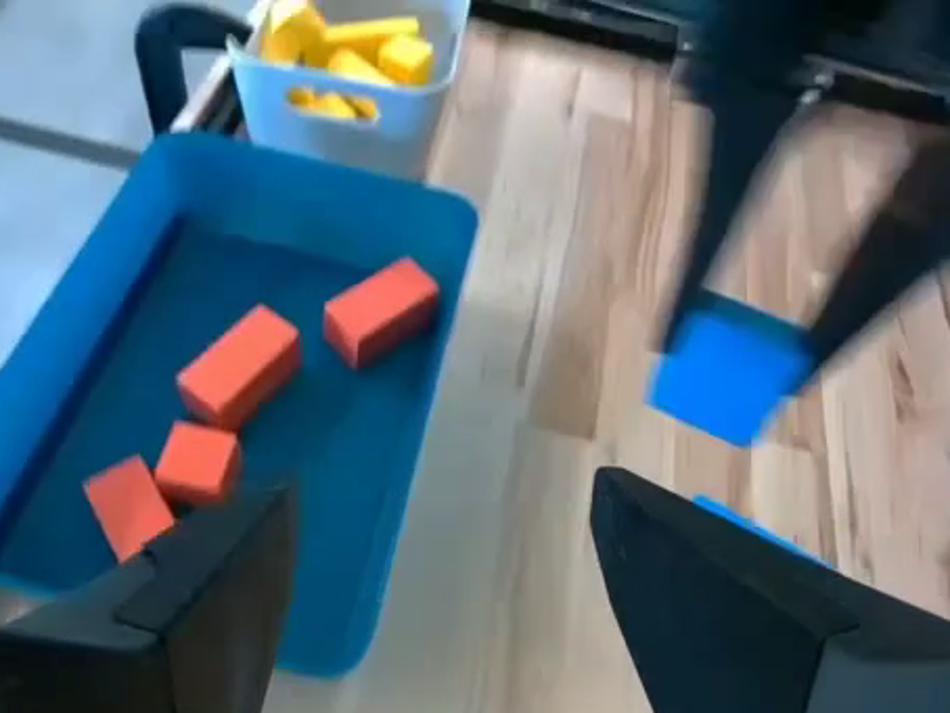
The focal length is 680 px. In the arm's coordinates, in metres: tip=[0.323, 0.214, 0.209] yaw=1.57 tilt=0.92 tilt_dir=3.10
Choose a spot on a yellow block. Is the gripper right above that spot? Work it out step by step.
Yellow block: pixel (406, 53)
Spot straight below the gripper: (392, 702)
Gap right in the image ~ 0.007 m
Gap up in the image ~ 0.415 m
Image right, in the arm's axes = (cos(yaw), sin(yaw)) = (cos(1.57), sin(1.57)) = (0.001, 1.000)
Image up, in the arm's axes = (-sin(yaw), cos(yaw)) = (-1.000, 0.001)
Move = gap right * image right + gap up * image up = 0.007 * (0.001, 1.000) + 0.415 * (-1.000, 0.001) = (-0.415, 0.007) m
Target = tip + move = (0.323, 0.214) + (-0.415, 0.007) = (-0.092, 0.221) m
Length of the move = sqrt((-0.415)**2 + 0.007**2) = 0.415 m
Lined up (within 0.02 m)? 0.415 >= 0.02, so no
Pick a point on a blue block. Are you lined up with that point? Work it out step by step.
Blue block: pixel (737, 364)
Spot straight below the gripper: (392, 702)
Gap right in the image ~ 0.094 m
Gap up in the image ~ 0.069 m
Image right, in the arm's axes = (cos(yaw), sin(yaw)) = (cos(1.57), sin(1.57)) = (0.001, 1.000)
Image up, in the arm's axes = (-sin(yaw), cos(yaw)) = (-1.000, 0.001)
Move = gap right * image right + gap up * image up = 0.094 * (0.001, 1.000) + 0.069 * (-1.000, 0.001) = (-0.069, 0.094) m
Target = tip + move = (0.323, 0.214) + (-0.069, 0.094) = (0.254, 0.308) m
Length of the move = sqrt((-0.069)**2 + 0.094**2) = 0.117 m
Lined up (within 0.02 m)? 0.117 >= 0.02, so no
